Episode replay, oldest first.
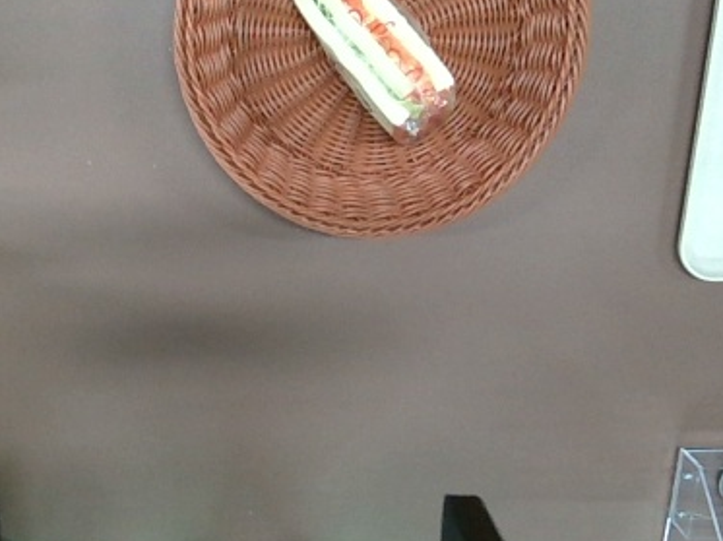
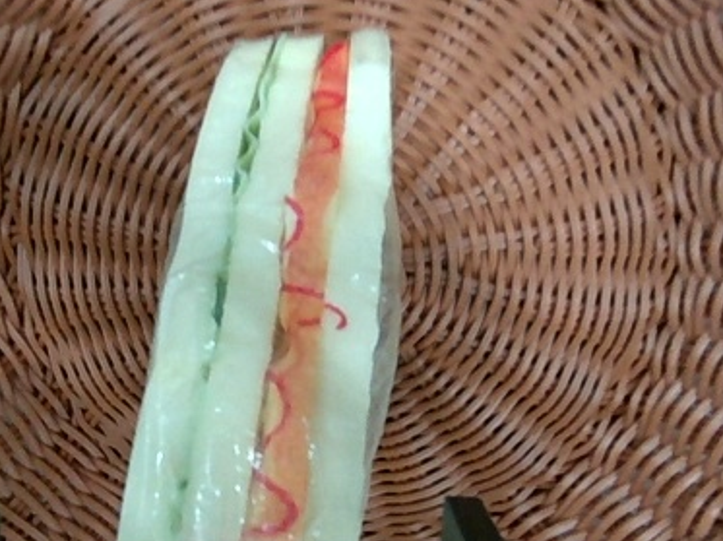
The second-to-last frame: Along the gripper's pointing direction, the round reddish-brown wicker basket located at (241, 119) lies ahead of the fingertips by 43.5 cm.
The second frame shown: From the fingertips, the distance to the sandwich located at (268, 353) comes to 3.5 cm.
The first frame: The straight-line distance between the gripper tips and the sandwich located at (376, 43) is 39.1 cm.
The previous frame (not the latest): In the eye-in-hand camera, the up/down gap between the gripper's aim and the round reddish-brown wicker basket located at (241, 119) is 9.4 cm up.
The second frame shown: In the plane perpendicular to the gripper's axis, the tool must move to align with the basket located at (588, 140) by 10.4 cm right and 7.9 cm up.
